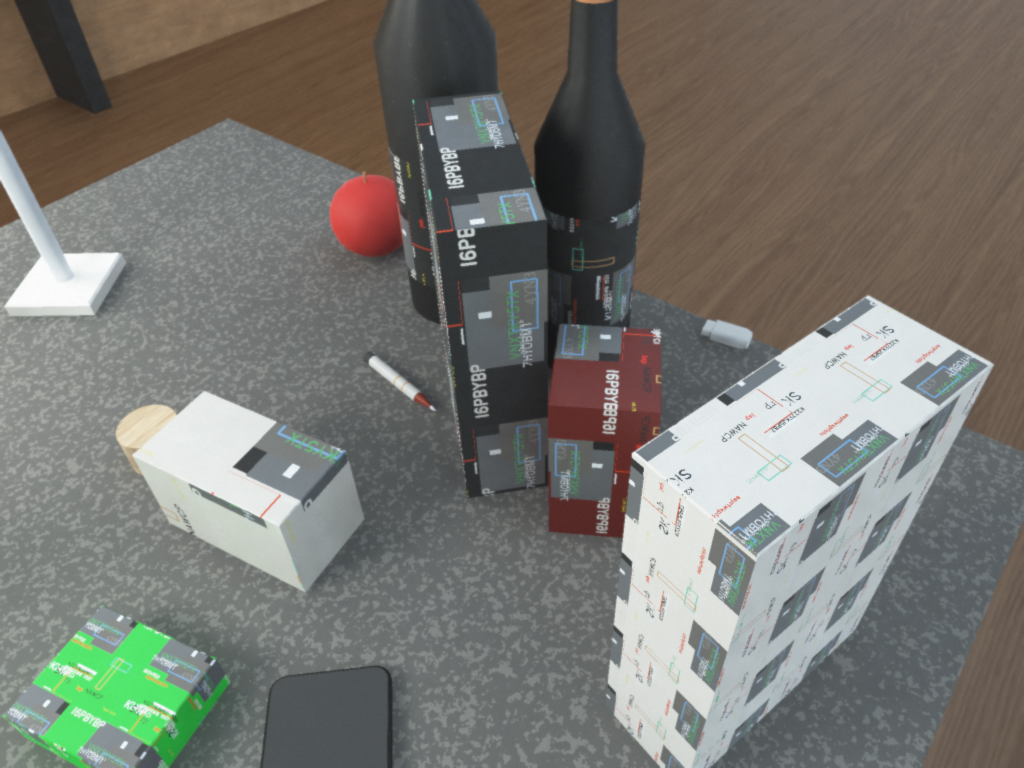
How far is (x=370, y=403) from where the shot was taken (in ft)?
2.12

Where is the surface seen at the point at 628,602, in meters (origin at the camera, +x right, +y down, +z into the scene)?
(0.054, 0.101, 0.376)

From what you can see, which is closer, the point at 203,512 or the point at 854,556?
the point at 854,556

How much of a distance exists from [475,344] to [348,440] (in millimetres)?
189

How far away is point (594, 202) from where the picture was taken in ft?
1.79

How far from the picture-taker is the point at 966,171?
2.29m

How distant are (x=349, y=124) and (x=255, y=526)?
2.35 metres

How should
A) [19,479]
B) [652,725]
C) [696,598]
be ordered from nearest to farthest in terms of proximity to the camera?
[696,598] → [652,725] → [19,479]

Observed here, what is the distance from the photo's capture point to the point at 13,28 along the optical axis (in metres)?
2.65

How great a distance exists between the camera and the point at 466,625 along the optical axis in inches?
19.90

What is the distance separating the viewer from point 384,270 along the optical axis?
0.77 meters

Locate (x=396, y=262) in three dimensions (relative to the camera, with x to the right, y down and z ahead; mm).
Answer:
(-111, -117, 782)

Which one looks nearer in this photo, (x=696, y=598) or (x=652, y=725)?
(x=696, y=598)

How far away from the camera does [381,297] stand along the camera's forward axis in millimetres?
744

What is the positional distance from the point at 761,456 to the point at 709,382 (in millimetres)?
351

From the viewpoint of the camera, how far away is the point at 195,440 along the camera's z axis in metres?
0.52

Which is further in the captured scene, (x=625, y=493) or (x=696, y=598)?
(x=625, y=493)

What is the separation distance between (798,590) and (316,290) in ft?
1.77

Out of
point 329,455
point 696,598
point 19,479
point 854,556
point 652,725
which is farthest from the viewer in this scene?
point 19,479

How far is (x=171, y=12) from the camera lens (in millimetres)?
2992

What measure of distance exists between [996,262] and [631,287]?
176.3cm

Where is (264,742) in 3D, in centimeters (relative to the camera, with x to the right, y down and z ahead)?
(-13.7, 19.9, 45.0)

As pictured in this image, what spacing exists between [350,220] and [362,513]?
302 mm
